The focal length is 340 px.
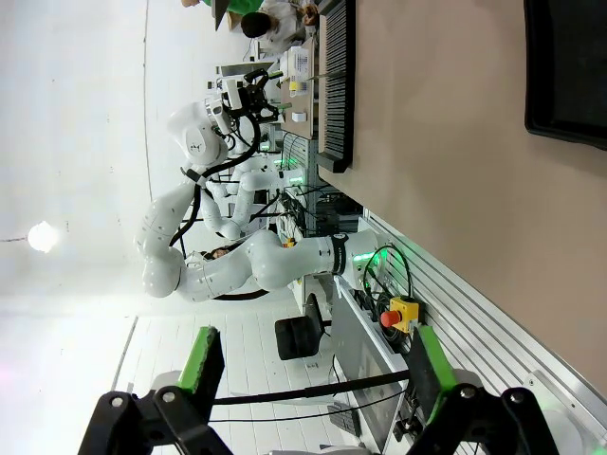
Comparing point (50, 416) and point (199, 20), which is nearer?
point (50, 416)

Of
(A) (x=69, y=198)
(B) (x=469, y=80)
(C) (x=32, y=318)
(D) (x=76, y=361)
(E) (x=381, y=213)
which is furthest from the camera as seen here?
(A) (x=69, y=198)

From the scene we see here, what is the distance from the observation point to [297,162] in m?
2.336

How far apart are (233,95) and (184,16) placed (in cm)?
454.4

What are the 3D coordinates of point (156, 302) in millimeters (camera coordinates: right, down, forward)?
(-2058, 939, 4349)

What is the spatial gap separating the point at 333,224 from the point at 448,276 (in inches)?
62.97

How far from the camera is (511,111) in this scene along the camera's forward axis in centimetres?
31.6

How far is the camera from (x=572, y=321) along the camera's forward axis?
9.80 inches

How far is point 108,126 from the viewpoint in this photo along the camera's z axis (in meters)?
4.353

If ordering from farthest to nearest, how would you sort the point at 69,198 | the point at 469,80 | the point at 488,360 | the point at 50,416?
the point at 69,198, the point at 50,416, the point at 488,360, the point at 469,80

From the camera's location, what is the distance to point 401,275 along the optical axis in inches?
36.32

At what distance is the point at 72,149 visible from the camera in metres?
4.296

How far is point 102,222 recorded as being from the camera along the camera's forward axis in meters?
4.889

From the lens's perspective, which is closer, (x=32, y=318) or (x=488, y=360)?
(x=488, y=360)

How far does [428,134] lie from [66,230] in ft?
19.541

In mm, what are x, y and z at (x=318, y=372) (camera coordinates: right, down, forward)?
(136, 1421, 3344)

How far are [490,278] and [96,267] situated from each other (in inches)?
237.65

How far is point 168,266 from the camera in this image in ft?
2.937

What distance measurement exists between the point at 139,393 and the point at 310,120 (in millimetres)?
2862

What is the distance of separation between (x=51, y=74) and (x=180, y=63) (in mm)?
2127

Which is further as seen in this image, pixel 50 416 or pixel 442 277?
pixel 50 416

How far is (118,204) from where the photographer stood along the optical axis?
485.9 centimetres

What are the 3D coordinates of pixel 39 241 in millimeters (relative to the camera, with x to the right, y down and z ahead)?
(-2826, 67, 2850)
